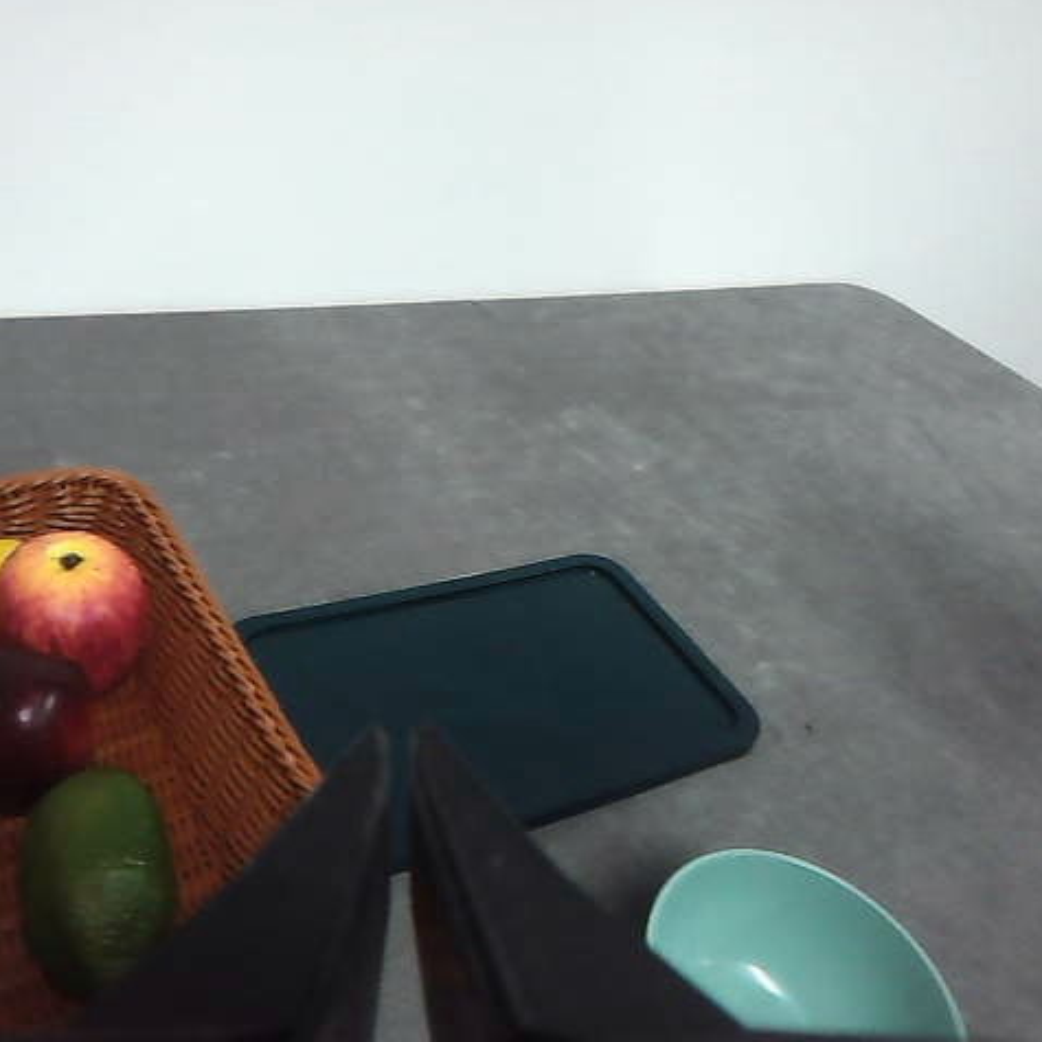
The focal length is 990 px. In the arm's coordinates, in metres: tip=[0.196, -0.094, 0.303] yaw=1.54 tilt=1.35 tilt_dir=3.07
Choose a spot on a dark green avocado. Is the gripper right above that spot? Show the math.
Dark green avocado: pixel (97, 876)
Going straight down, the gripper lands: below the image
Error right in the image ≈ -0.076 m
Error up in the image ≈ 0.137 m
Image right, in the arm's axes = (cos(yaw), sin(yaw)) = (cos(1.54), sin(1.54)) = (0.031, 1.000)
Image up, in the arm's axes = (-sin(yaw), cos(yaw)) = (-1.000, 0.031)
Move = error right × image right + error up × image up = -0.076 × (0.031, 1.000) + 0.137 × (-1.000, 0.031) = (-0.139, -0.072) m
New position = tip + move = (0.196, -0.094) + (-0.139, -0.072) = (0.057, -0.166) m
Distance to move = √((-0.139)² + (-0.072)²) = 0.157 m
Lined up (within 0.02 m)? 0.157 ≥ 0.02, so no
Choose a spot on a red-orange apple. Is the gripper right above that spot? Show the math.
Red-orange apple: pixel (71, 608)
Going straight down, the gripper lands: below the image
Error right in the image ≈ -0.116 m
Error up in the image ≈ 0.254 m
Image right, in the arm's axes = (cos(yaw), sin(yaw)) = (cos(1.54), sin(1.54)) = (0.031, 1.000)
Image up, in the arm's axes = (-sin(yaw), cos(yaw)) = (-1.000, 0.031)
Move = error right × image right + error up × image up = -0.116 × (0.031, 1.000) + 0.254 × (-1.000, 0.031) = (-0.258, -0.108) m
New position = tip + move = (0.196, -0.094) + (-0.258, -0.108) = (-0.062, -0.202) m
Distance to move = √((-0.258)² + (-0.108)²) = 0.280 m
Lined up (within 0.02 m)? 0.280 ≥ 0.02, so no
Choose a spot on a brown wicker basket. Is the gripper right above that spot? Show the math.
Brown wicker basket: pixel (220, 703)
Going straight down, the gripper lands: below the image
Error right in the image ≈ -0.048 m
Error up in the image ≈ 0.234 m
Image right, in the arm's axes = (cos(yaw), sin(yaw)) = (cos(1.54), sin(1.54)) = (0.031, 1.000)
Image up, in the arm's axes = (-sin(yaw), cos(yaw)) = (-1.000, 0.031)
Move = error right × image right + error up × image up = -0.048 × (0.031, 1.000) + 0.234 × (-1.000, 0.031) = (-0.235, -0.041) m
New position = tip + move = (0.196, -0.094) + (-0.235, -0.041) = (-0.039, -0.135) m
Distance to move = √((-0.235)² + (-0.041)²) = 0.239 m
Lined up (within 0.02 m)? 0.239 ≥ 0.02, so no
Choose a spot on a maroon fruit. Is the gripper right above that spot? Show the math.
Maroon fruit: pixel (7, 727)
Going straight down, the gripper lands: below the image
Error right in the image ≈ -0.125 m
Error up in the image ≈ 0.195 m
Image right, in the arm's axes = (cos(yaw), sin(yaw)) = (cos(1.54), sin(1.54)) = (0.031, 1.000)
Image up, in the arm's axes = (-sin(yaw), cos(yaw)) = (-1.000, 0.031)
Move = error right × image right + error up × image up = -0.125 × (0.031, 1.000) + 0.195 × (-1.000, 0.031) = (-0.199, -0.119) m
New position = tip + move = (0.196, -0.094) + (-0.199, -0.119) = (-0.003, -0.213) m
Distance to move = √((-0.199)² + (-0.119)²) = 0.232 m
Lined up (within 0.02 m)? 0.232 ≥ 0.02, so no
